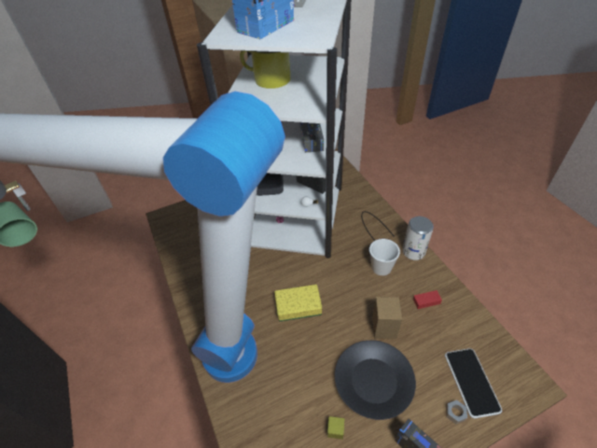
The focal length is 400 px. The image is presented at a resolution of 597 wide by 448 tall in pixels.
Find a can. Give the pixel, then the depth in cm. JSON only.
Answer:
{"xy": [417, 237], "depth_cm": 108.3}

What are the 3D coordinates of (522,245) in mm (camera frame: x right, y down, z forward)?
(1204, 118, 2149)

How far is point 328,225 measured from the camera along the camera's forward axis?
3.508 feet

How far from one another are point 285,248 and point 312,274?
0.119 meters

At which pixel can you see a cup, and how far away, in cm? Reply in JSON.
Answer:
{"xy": [385, 254], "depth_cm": 114.2}

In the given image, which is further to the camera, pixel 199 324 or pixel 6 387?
pixel 6 387

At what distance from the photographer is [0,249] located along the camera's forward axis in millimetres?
2288

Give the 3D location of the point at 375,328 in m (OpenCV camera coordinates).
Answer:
(0.188, 0.254, 0.977)

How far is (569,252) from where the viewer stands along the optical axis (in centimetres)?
210.7

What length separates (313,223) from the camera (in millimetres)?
1260

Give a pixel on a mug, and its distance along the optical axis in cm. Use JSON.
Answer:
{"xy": [269, 68], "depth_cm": 90.7}

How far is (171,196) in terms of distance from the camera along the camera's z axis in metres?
2.531

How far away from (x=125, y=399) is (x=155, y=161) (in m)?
1.563

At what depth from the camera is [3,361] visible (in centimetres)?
130.9

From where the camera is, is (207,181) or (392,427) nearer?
(207,181)

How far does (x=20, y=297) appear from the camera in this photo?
2060mm

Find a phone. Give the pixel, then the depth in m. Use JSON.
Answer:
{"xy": [473, 384], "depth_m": 0.906}

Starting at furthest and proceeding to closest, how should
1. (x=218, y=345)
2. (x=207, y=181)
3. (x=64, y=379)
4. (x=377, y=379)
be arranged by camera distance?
(x=64, y=379) → (x=377, y=379) → (x=218, y=345) → (x=207, y=181)

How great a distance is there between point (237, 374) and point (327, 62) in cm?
69.8

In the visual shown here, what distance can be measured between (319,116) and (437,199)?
5.742ft

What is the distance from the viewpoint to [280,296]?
105.1 centimetres
